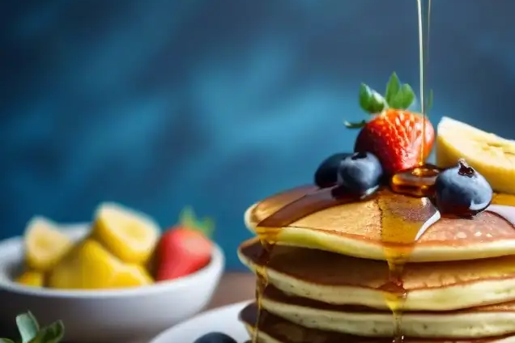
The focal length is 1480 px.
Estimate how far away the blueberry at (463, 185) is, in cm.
54.2
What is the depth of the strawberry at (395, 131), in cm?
58.2
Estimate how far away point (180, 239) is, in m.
0.70
